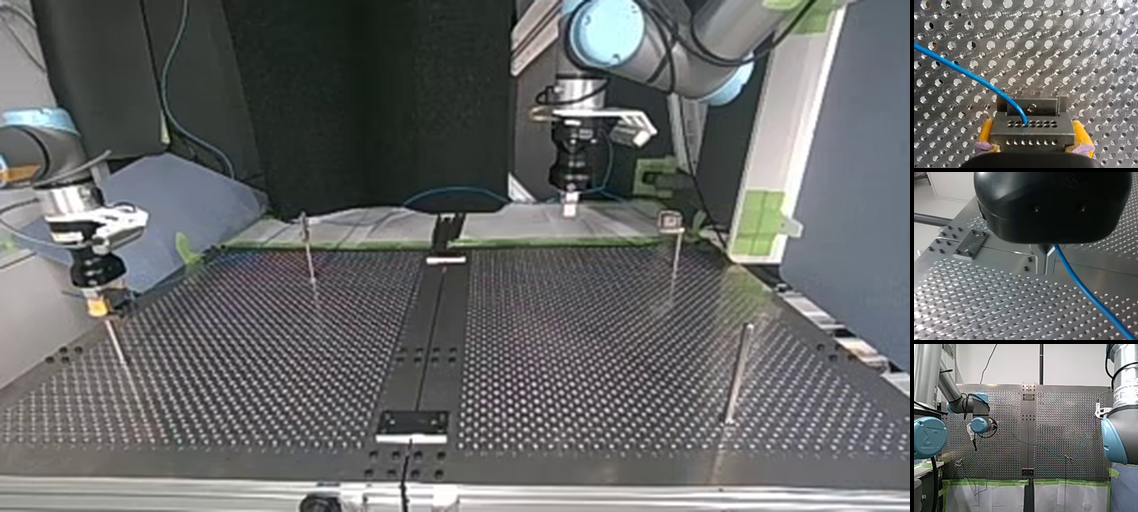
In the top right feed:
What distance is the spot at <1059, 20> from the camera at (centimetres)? 23.7 centimetres
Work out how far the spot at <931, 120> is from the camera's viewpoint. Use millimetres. 276 millimetres
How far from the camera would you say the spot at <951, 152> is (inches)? 11.4 inches
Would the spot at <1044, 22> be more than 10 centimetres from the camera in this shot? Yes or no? yes
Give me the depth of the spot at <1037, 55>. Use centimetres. 24.8 centimetres
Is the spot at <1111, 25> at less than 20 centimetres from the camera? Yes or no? no
